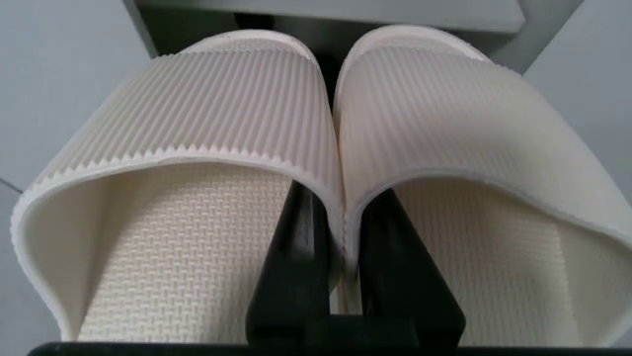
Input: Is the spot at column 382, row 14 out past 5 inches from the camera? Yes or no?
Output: yes
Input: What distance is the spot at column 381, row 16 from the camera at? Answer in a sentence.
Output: In camera coordinates, the spot at column 381, row 16 has a depth of 12 inches.
